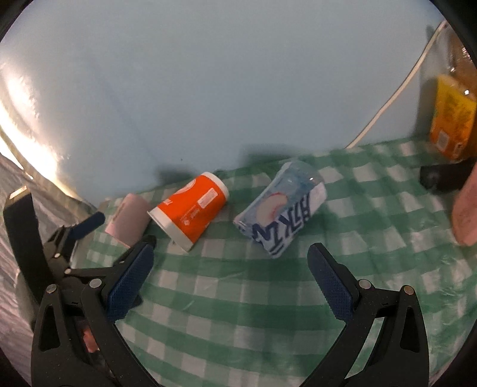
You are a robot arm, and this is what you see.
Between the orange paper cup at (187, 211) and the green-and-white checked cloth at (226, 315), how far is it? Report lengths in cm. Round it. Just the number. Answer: 15
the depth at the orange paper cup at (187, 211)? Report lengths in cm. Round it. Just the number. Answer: 24
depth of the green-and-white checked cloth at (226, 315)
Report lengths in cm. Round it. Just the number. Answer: 19
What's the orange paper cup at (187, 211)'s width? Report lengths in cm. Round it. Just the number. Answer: 7
